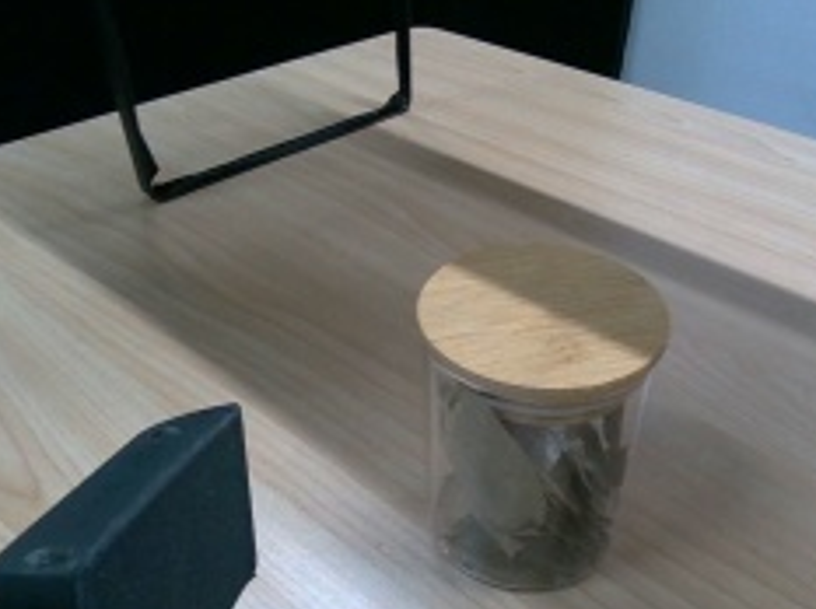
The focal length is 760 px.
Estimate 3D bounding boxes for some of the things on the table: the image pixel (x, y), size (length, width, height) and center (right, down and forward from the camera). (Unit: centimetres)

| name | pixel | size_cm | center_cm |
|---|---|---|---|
| glass jar | [541, 358] | [6.2, 5.8, 8.6] | [3.7, 3.8, 22.4] |

